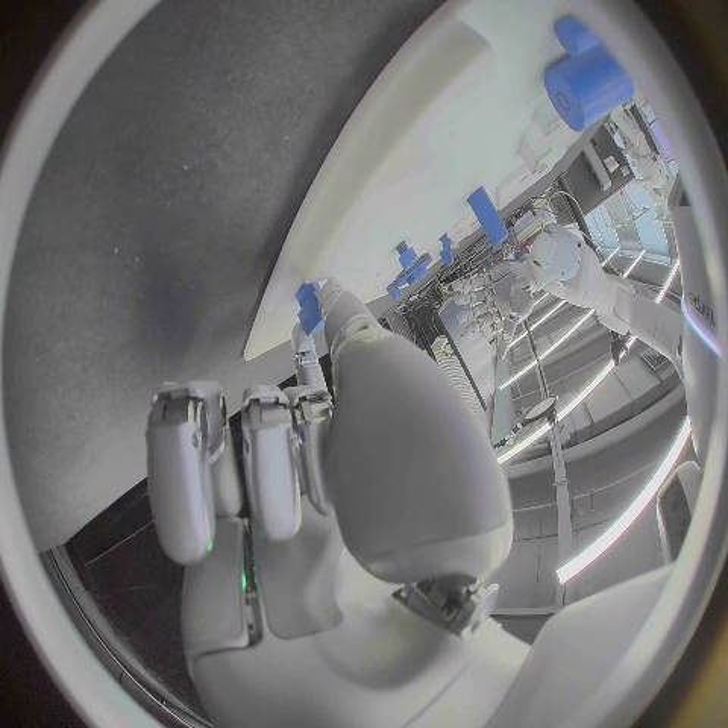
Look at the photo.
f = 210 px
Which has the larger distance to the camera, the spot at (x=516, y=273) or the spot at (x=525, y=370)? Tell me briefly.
The spot at (x=525, y=370), by depth.
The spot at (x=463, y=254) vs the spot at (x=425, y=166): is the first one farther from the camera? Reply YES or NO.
YES.
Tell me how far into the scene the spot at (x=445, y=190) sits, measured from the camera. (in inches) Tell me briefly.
It's 3.7 inches away.
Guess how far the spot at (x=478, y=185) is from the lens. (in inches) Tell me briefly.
The camera is 4.4 inches from the spot at (x=478, y=185).
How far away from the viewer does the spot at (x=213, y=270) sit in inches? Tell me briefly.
Roughly 3.0 inches from the viewpoint.
